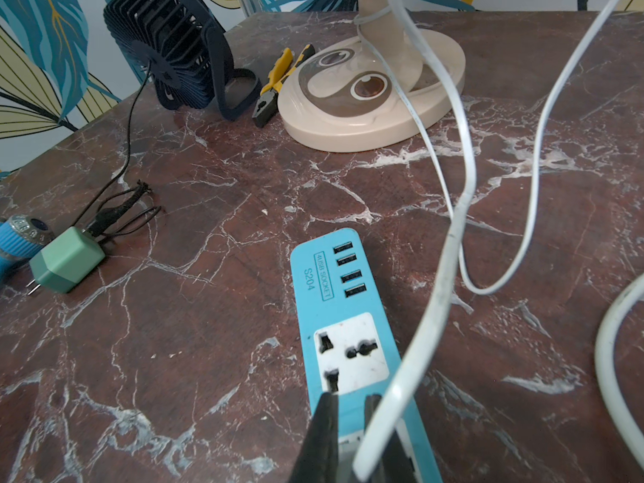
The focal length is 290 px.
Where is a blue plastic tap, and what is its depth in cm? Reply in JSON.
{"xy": [13, 239], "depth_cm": 28.6}
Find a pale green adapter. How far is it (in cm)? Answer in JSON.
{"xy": [61, 265], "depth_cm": 25.5}
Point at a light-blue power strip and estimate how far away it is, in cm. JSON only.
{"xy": [333, 281], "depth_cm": 16.8}
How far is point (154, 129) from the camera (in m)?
0.424
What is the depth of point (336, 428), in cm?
7.9
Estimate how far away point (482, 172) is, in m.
0.239
